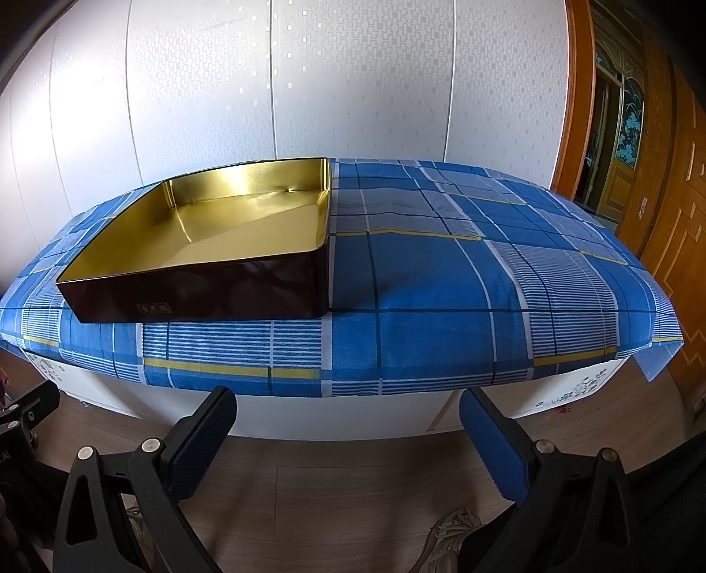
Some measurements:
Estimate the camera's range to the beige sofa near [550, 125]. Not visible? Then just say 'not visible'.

not visible

